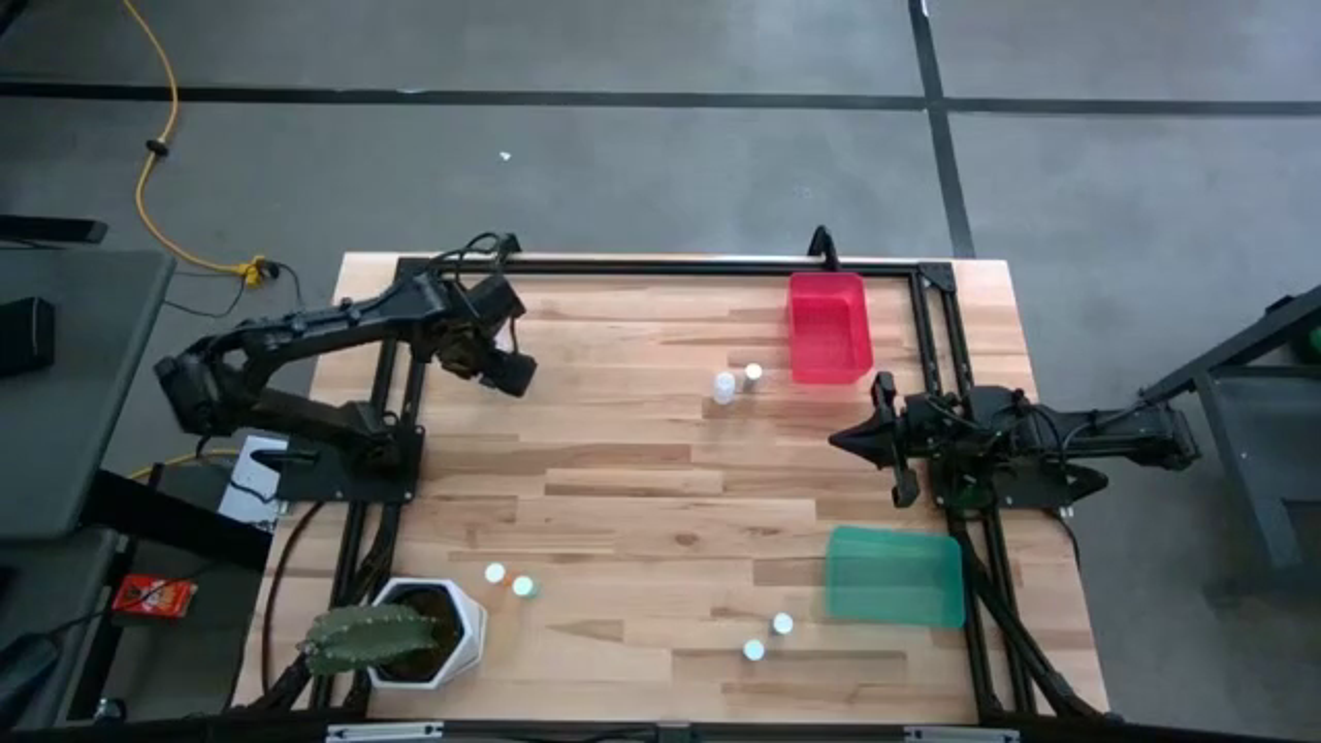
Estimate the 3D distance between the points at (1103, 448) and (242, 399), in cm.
107.6
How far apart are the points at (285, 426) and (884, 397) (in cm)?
76.8
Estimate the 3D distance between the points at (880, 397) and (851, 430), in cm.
7.3
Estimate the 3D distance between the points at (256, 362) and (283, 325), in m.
0.051
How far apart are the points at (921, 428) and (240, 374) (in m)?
0.764
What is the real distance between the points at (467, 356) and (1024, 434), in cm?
74.6
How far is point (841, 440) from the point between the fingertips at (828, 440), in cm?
1.7
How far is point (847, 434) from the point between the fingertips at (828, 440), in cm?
2.6
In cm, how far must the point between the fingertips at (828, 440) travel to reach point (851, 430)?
3.3
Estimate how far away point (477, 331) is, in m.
0.921
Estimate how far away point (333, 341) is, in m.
0.729
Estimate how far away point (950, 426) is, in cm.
85.4
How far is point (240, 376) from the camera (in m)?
0.667
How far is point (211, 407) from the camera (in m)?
0.672
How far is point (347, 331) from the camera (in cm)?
73.1
